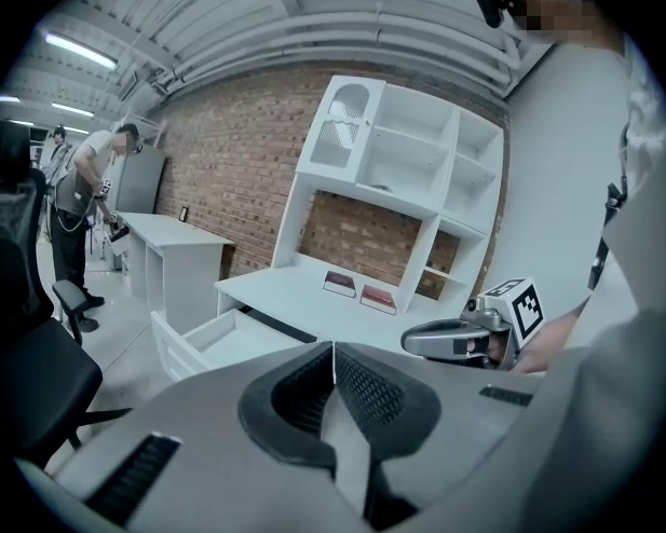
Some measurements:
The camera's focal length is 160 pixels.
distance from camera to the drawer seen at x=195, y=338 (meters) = 0.399
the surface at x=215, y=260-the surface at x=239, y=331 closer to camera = surface at x=239, y=331
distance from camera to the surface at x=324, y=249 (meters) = 1.071
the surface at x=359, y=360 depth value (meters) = 0.080
